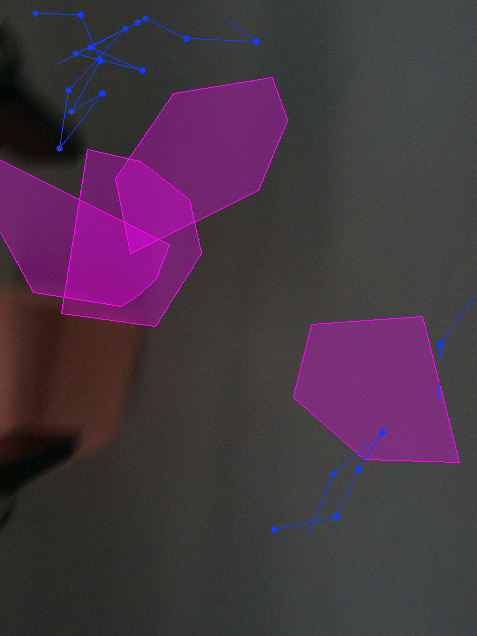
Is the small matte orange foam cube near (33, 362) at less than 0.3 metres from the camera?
yes
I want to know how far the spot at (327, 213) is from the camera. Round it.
0.19 metres
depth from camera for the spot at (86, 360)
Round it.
0.17 metres
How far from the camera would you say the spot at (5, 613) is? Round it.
0.21 metres
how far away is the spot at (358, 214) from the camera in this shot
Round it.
0.19 metres
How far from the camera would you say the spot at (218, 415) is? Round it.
0.19 metres
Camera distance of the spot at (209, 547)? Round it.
0.19 metres
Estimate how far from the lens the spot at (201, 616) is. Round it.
0.19 metres
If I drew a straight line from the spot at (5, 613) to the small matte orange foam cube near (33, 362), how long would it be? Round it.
0.15 metres
